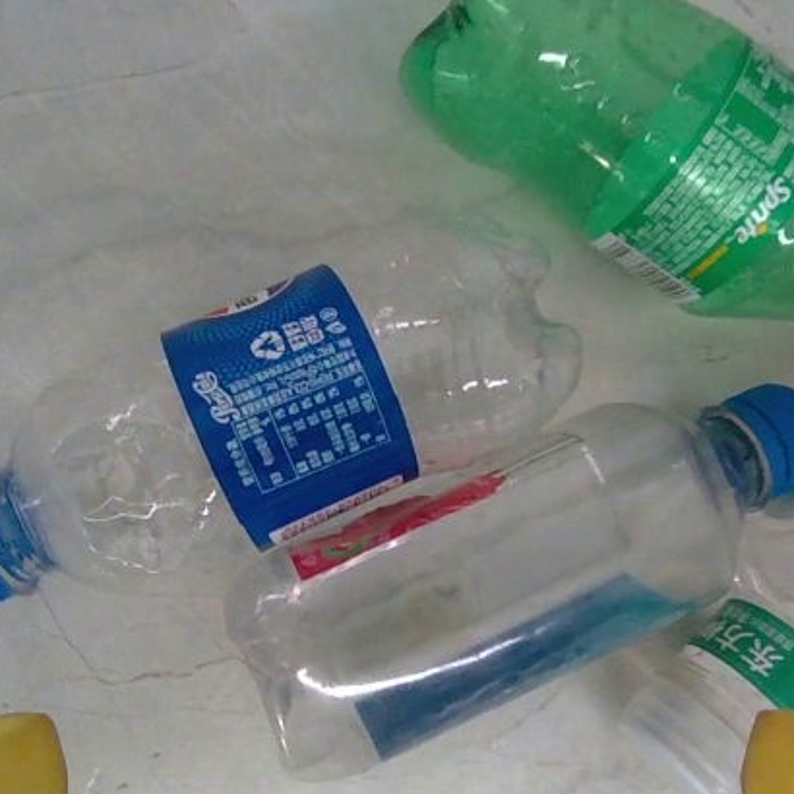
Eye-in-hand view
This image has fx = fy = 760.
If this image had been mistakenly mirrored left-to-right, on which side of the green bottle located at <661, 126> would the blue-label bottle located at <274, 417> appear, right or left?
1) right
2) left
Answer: 1
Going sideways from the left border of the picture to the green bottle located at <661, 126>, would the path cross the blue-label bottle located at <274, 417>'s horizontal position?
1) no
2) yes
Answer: 2
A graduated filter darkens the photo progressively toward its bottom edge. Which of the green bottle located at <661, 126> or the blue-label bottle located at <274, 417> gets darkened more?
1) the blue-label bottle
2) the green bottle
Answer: 1
